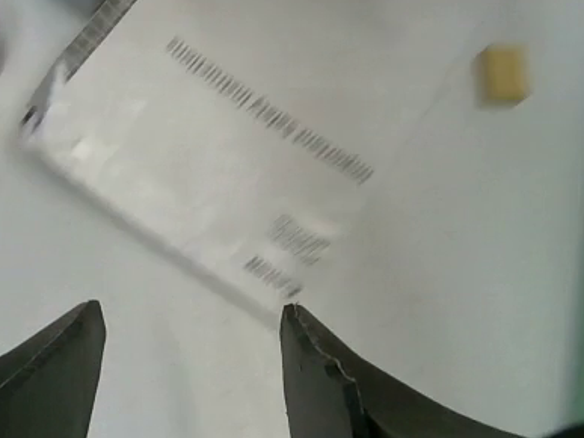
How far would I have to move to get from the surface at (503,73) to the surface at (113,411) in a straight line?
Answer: 27.6 cm
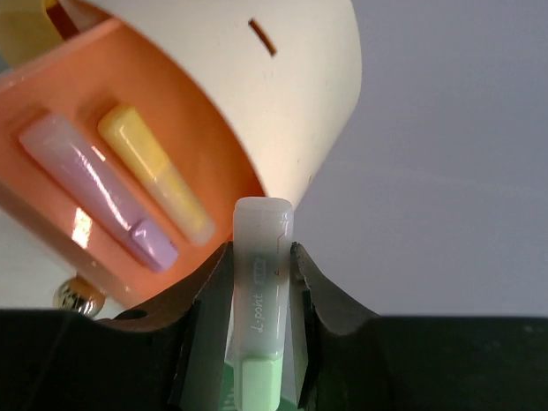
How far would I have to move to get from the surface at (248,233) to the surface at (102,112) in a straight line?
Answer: 10.9 cm
